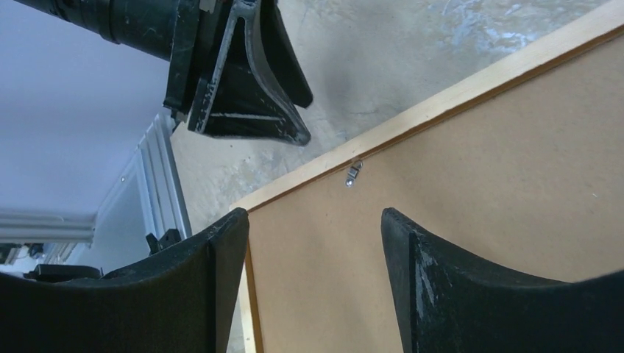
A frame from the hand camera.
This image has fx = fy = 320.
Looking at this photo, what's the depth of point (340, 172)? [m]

0.255 metres.

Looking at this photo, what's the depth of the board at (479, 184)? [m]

0.190 metres.

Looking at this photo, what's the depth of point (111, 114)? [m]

0.466 metres.

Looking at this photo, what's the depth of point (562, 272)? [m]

0.160 metres.

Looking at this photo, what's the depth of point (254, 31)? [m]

0.156 metres.

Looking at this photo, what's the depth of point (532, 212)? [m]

0.172 metres.

